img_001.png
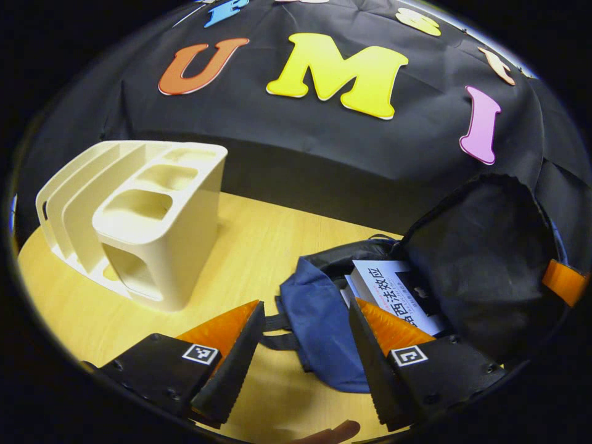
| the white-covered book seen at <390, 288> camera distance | 22 centimetres |
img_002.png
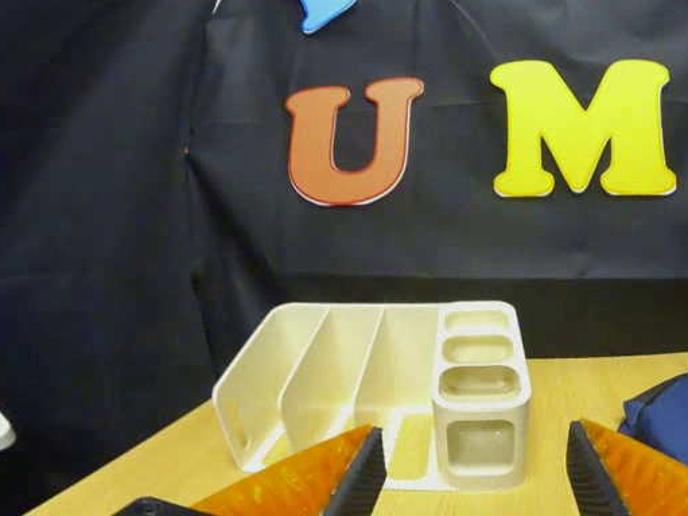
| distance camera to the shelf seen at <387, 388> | 59 centimetres |
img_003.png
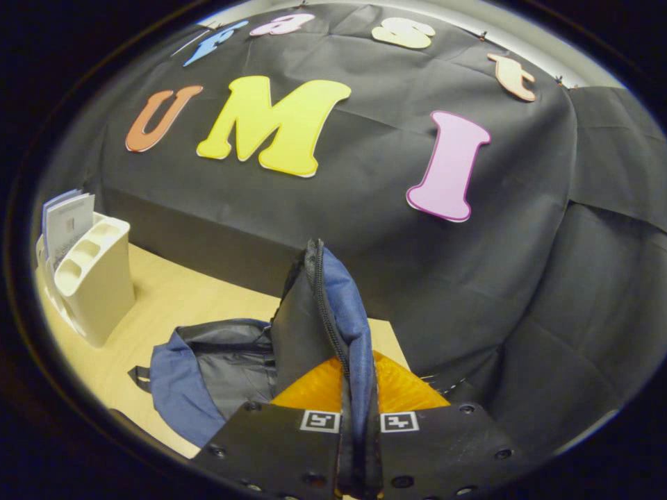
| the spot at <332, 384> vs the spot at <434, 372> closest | The spot at <332, 384> |
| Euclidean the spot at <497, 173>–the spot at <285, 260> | 59 centimetres |
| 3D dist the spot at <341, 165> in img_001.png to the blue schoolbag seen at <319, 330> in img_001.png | 43 centimetres |
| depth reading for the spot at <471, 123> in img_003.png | 41 centimetres |
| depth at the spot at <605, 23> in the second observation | 58 centimetres |
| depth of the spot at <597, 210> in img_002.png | 65 centimetres |
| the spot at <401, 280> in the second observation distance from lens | 82 centimetres |
